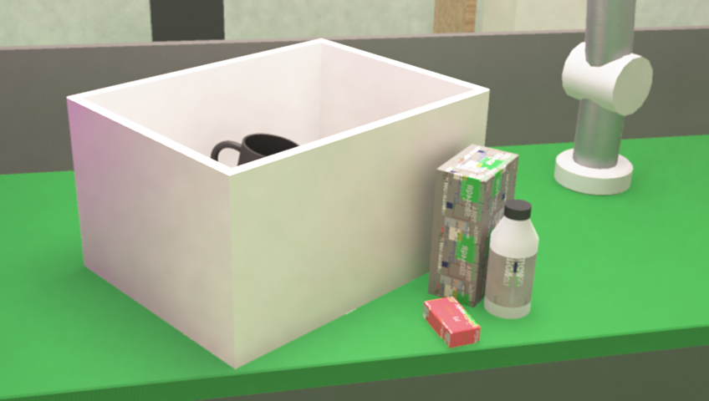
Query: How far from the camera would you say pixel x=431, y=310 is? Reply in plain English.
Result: Somewhere near 41.6 inches.
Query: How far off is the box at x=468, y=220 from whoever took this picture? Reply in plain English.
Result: Somewhere near 41.9 inches.
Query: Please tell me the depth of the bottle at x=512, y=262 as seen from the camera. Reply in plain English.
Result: 41.5 inches.
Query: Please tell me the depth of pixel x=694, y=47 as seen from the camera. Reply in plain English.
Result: Around 68.4 inches.
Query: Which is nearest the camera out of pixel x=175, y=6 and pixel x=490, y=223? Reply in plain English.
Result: Pixel x=490, y=223.
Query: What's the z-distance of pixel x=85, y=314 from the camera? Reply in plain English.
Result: Maybe 42.0 inches.
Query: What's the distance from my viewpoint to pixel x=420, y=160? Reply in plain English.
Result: Estimated at 43.0 inches.
